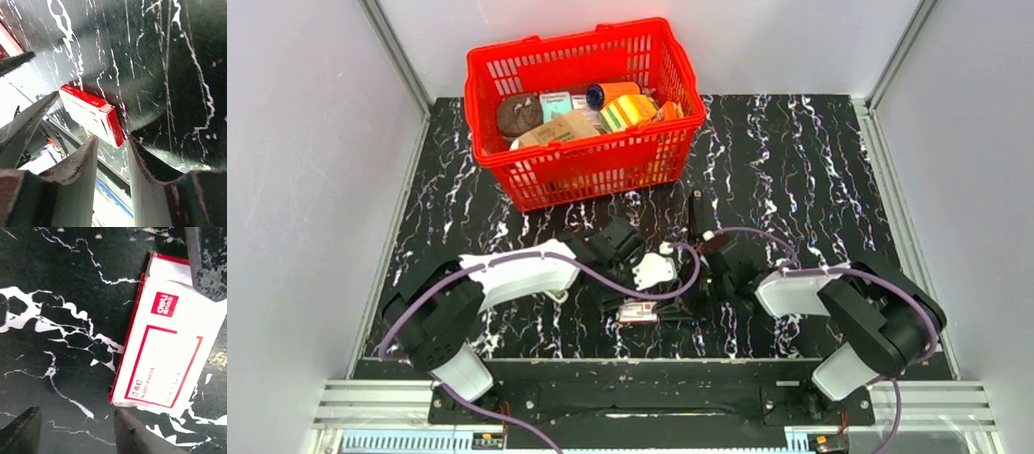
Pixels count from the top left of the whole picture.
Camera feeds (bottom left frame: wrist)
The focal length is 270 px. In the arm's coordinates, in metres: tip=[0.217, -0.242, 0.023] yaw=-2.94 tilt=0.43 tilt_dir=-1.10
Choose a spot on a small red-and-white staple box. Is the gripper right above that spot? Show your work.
Small red-and-white staple box: pixel (169, 354)
Going straight down, the gripper lands at: (79, 400)
Offset right in the image ~ 0.044 m
Offset up in the image ~ 0.036 m
Image right, in the arm's axes = (cos(yaw), sin(yaw)) = (cos(-2.94), sin(-2.94)) = (-0.980, -0.200)
Image up, in the arm's axes = (-sin(yaw), cos(yaw)) = (0.200, -0.980)
Move = offset right * image right + offset up * image up = 0.044 * (-0.980, -0.200) + 0.036 * (0.200, -0.980) = (-0.036, -0.044) m
New position = tip + move = (0.217, -0.242) + (-0.036, -0.044) = (0.181, -0.286) m
Distance to move = sqrt((-0.036)**2 + (-0.044)**2) = 0.057 m
Lined up (within 0.02 m)? 0.057 >= 0.02, so no
